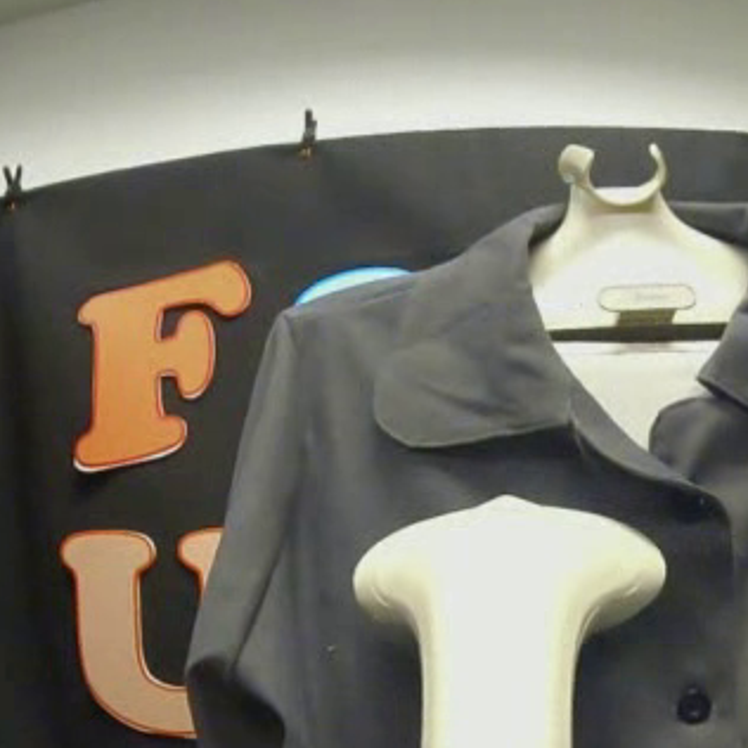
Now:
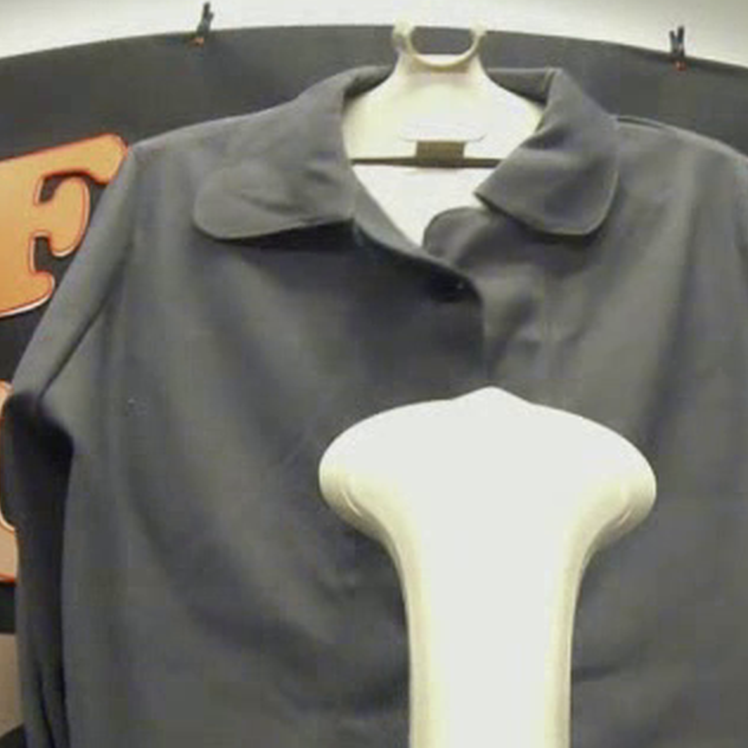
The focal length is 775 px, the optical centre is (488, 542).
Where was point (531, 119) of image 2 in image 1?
[740, 272]
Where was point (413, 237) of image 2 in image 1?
[639, 442]
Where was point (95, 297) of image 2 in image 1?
[276, 524]
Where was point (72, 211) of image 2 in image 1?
[198, 348]
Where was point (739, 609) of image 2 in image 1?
out of view
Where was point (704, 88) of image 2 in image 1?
out of view
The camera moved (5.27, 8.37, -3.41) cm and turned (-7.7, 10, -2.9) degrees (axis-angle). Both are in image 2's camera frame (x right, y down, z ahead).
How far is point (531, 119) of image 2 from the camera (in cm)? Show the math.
Match in image 1: (740, 272)
Lens distortion: too large to triangulate
Depth by eye ≈ 41.7 cm
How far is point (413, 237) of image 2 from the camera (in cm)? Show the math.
Match in image 1: (639, 442)
Lens distortion: too large to triangulate
Depth by eye ≈ 37.9 cm
